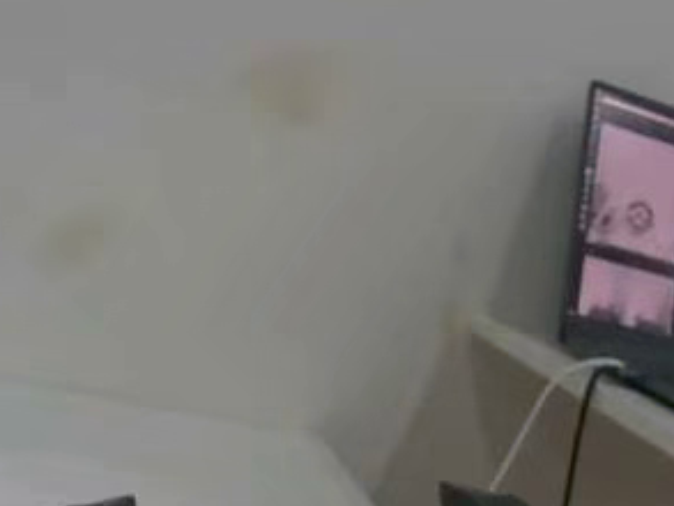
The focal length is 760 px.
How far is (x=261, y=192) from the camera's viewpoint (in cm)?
70.9

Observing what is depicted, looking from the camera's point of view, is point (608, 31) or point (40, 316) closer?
point (40, 316)

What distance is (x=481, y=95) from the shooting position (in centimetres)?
76.5

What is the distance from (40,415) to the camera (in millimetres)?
601

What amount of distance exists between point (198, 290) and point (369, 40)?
27.7 centimetres

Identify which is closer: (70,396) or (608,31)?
(70,396)

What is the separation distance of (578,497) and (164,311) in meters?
0.506

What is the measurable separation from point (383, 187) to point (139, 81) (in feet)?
0.814

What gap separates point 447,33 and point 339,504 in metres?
0.441

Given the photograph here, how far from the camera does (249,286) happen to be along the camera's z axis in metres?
0.721

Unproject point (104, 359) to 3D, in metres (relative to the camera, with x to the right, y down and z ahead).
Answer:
(-0.217, 0.100, 0.686)

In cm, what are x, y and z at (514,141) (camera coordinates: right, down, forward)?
(17.2, -10.8, 78.5)

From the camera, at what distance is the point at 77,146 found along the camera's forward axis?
648 millimetres

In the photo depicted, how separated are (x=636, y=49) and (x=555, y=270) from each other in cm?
23.1

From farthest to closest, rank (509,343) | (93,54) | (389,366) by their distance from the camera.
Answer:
(389,366) → (509,343) → (93,54)

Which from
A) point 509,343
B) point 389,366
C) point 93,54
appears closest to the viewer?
point 93,54

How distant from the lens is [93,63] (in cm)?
64.3

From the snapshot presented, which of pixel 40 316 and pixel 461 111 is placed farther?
pixel 461 111

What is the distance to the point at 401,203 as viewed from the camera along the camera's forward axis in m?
0.758

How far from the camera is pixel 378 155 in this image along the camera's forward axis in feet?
2.430

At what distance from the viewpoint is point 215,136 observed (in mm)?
687

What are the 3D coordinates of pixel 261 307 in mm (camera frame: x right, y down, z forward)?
(-74, 53, 728)

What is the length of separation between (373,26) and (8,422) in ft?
1.545
